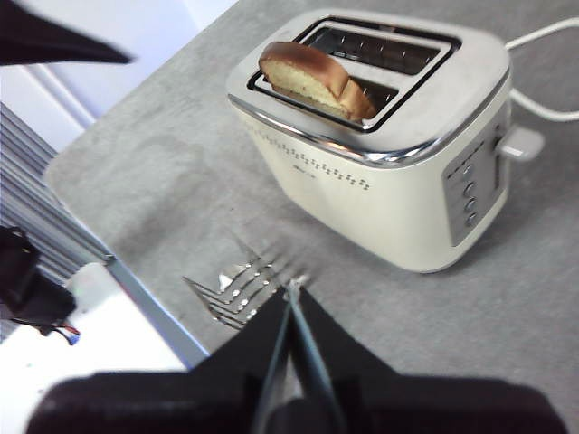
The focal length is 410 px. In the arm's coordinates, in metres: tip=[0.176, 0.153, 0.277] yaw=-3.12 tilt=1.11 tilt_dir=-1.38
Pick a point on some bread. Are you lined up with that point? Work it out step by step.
Bread: at (302, 72)
Where the gripper would land if lowered straight down: below the image
Gap right in the image ≈ -0.010 m
Gap up in the image ≈ 0.211 m
Image right, in the arm's axes = (cos(yaw), sin(yaw)) = (cos(-3.12), sin(-3.12)) = (-1.000, -0.022)
Image up, in the arm's axes = (-sin(yaw), cos(yaw)) = (0.022, -1.000)
Move = gap right × image right + gap up × image up = -0.010 × (-1.000, -0.022) + 0.211 × (0.022, -1.000) = (0.015, -0.211) m
Goal = tip + move = (0.176, 0.153) + (0.015, -0.211) = (0.191, -0.058) m
Distance to move = √(0.015² + (-0.211)²) = 0.212 m
Lined up (within 0.02 m)? 0.212 ≥ 0.02, so no
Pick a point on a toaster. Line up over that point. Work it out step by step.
Toaster: at (409, 181)
Where the gripper would land if lowered straight down: below the image
Gap right in the image ≈ 0.048 m
Gap up in the image ≈ 0.141 m
Image right, in the arm's axes = (cos(yaw), sin(yaw)) = (cos(-3.12), sin(-3.12)) = (-1.000, -0.022)
Image up, in the arm's axes = (-sin(yaw), cos(yaw)) = (0.022, -1.000)
Move = gap right × image right + gap up × image up = 0.048 × (-1.000, -0.022) + 0.141 × (0.022, -1.000) = (-0.045, -0.142) m
Goal = tip + move = (0.176, 0.153) + (-0.045, -0.142) = (0.131, 0.011) m
Distance to move = √((-0.045)² + (-0.142)²) = 0.149 m
Lined up to begin with (within 0.02 m)? 0.149 ≥ 0.02, so no
